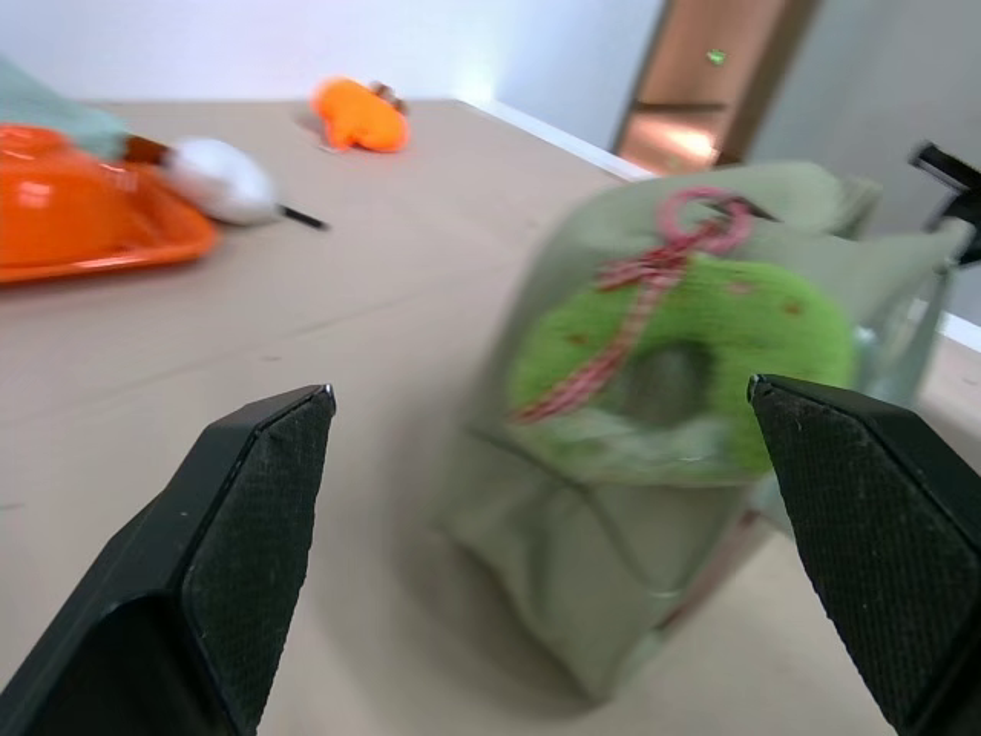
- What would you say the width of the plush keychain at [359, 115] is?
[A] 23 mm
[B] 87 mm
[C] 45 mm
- B
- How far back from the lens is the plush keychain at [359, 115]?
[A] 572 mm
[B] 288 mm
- A
